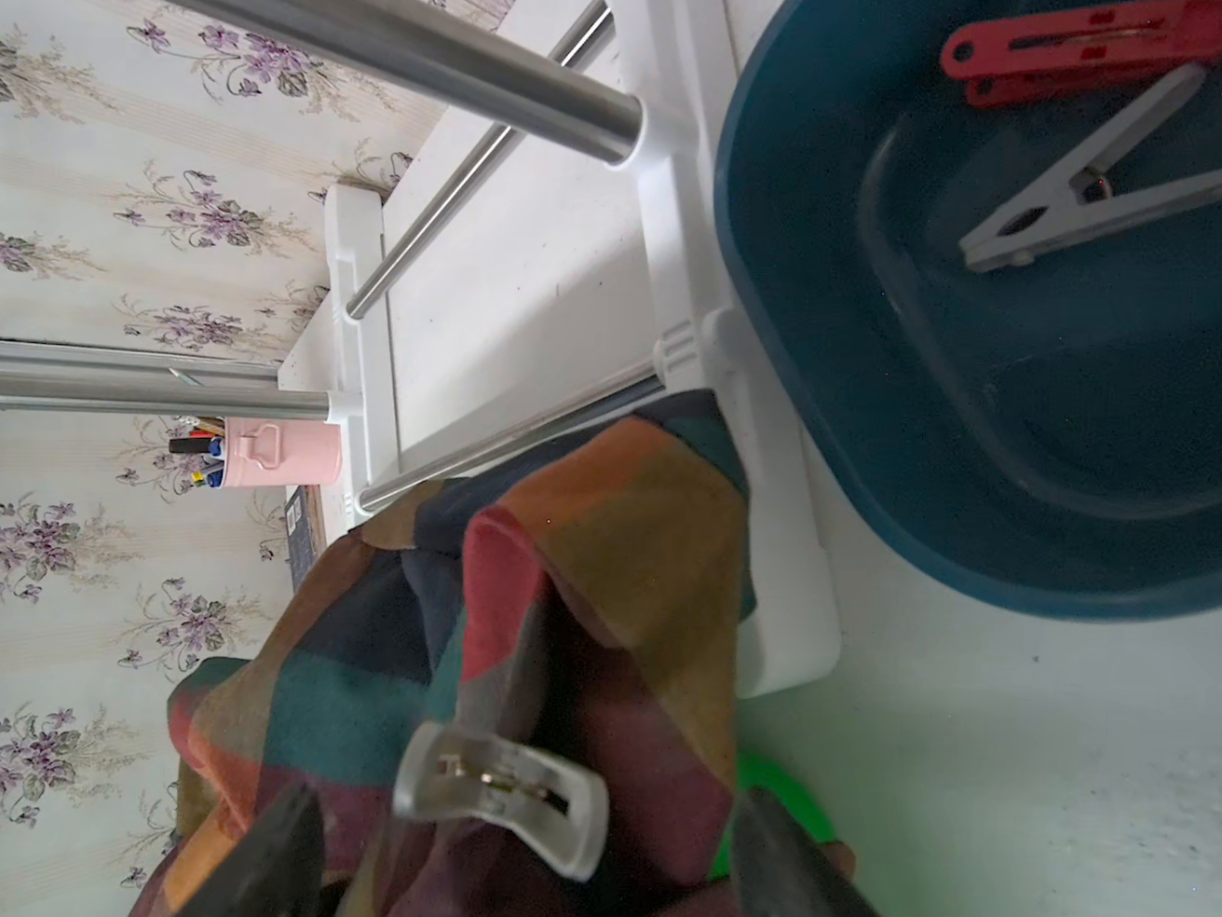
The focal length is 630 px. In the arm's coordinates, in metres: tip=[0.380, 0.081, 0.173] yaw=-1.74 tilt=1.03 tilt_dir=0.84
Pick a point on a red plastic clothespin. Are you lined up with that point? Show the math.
Red plastic clothespin: at (1030, 58)
Where the gripper would land if it went straight down: (974, 647)
Error right in the image ≈ 0.021 m
Error up in the image ≈ 0.151 m
Image right, in the arm's axes = (cos(yaw), sin(yaw)) = (cos(-1.74), sin(-1.74)) = (-0.168, -0.986)
Image up, in the arm's axes = (-sin(yaw), cos(yaw)) = (0.986, -0.168)
Move = error right * image right + error up * image up = 0.021 * (-0.168, -0.986) + 0.151 * (0.986, -0.168) = (0.145, -0.046) m
Target = tip + move = (0.380, 0.081) + (0.145, -0.046) = (0.525, 0.035) m
Distance to move = sqrt(0.145^2 + (-0.046)^2) = 0.152 m
Lined up (within 0.02 m)? 0.152 >= 0.02, so no
